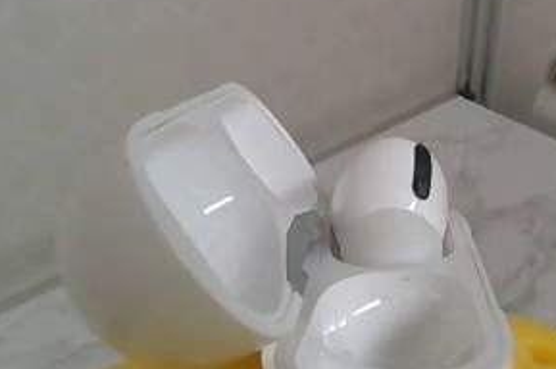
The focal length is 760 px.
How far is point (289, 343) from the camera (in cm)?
6.8
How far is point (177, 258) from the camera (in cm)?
6.6
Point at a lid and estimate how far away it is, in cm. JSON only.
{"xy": [183, 241], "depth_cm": 6.8}
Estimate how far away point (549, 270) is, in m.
0.632
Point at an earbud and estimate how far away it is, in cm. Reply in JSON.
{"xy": [387, 202], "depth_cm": 8.7}
